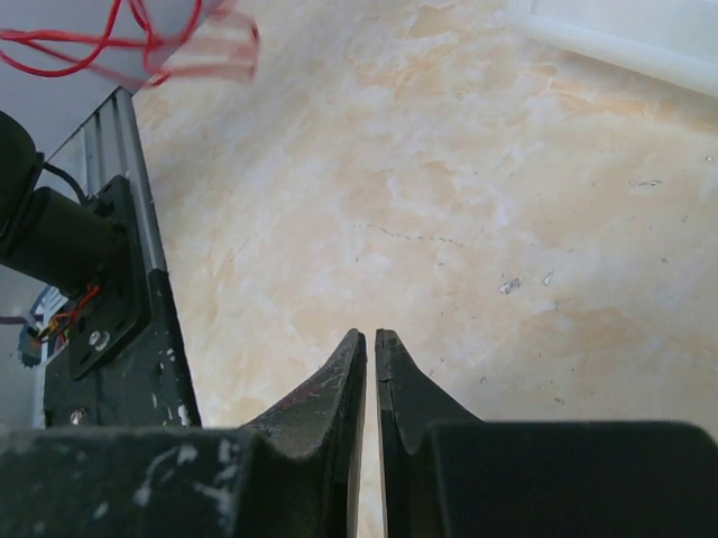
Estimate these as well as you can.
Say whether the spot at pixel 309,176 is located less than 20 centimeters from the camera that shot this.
no
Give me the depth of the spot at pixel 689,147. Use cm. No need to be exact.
around 17 centimeters
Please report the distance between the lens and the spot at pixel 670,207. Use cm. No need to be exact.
around 17 centimeters
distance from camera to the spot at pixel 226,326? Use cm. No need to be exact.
around 28 centimeters
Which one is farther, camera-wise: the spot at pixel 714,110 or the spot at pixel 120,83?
the spot at pixel 120,83
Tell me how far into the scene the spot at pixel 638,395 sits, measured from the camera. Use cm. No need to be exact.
around 15 centimeters
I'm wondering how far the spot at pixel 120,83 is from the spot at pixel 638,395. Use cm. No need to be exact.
around 65 centimeters
